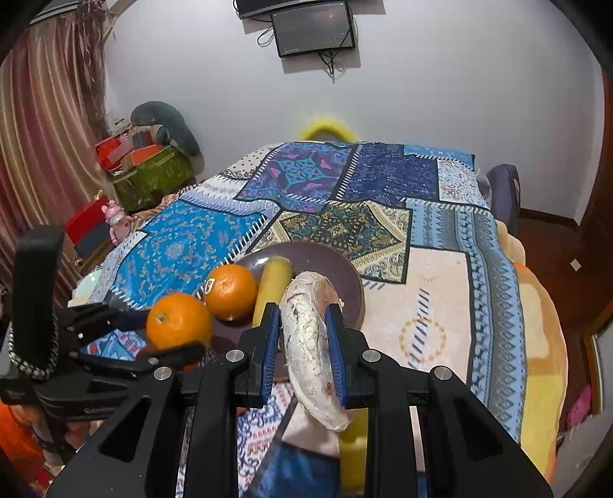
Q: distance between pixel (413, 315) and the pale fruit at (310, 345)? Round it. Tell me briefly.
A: roughly 8 in
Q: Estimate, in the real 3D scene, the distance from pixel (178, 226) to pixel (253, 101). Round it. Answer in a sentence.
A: They're about 43 in apart.
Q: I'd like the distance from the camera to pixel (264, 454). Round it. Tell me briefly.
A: About 6 in.
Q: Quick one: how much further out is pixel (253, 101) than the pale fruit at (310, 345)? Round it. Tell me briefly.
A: 41 in farther.
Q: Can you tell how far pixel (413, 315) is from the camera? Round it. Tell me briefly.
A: 9 in, roughly.
